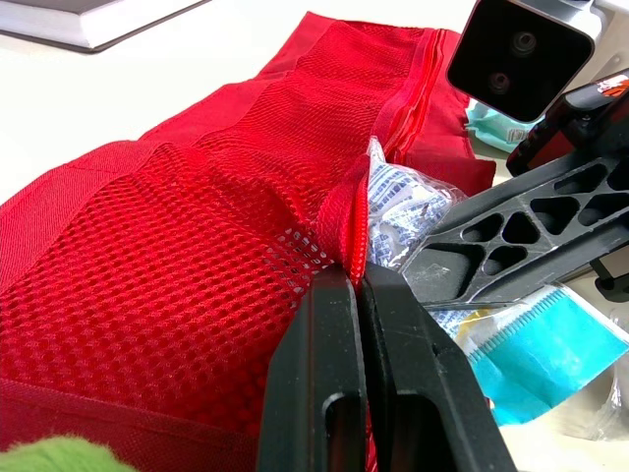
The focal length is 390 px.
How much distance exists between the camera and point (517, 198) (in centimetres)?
10.2

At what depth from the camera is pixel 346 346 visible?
62 mm

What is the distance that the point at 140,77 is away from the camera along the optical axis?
30.3 centimetres

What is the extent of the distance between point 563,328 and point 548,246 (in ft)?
0.069

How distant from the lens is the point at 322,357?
0.060 meters

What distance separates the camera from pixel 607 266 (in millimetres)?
109

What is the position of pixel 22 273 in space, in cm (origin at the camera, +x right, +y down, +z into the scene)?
(-9.4, 1.2, 12.2)

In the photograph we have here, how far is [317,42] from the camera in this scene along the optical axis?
0.928ft

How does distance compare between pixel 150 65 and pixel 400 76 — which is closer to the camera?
pixel 400 76

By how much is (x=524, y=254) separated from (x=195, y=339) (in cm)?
8.7

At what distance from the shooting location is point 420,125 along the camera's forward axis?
224 millimetres

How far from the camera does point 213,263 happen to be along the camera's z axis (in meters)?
0.120

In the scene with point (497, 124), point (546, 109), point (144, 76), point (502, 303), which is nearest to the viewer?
point (502, 303)

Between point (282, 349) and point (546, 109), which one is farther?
point (546, 109)

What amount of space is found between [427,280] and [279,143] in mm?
116

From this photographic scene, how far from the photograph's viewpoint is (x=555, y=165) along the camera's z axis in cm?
10.6

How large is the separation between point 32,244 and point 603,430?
20.6 centimetres

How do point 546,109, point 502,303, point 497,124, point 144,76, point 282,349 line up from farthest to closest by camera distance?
point 144,76 → point 497,124 → point 546,109 → point 502,303 → point 282,349

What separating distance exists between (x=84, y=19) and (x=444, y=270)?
0.397 metres

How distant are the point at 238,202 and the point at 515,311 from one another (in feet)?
0.309

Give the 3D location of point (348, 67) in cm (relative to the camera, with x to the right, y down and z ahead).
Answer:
(2.2, -11.4, 25.9)

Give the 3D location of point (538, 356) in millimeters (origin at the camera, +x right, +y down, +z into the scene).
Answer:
(50, 27, 86)

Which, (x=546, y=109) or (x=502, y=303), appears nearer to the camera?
(x=502, y=303)
